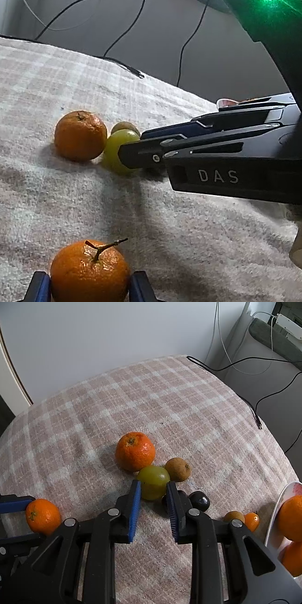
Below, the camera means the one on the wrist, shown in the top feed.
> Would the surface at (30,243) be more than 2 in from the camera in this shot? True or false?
true
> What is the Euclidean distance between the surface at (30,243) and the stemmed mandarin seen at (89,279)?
2.0 in
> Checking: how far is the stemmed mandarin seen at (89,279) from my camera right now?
3.9 in
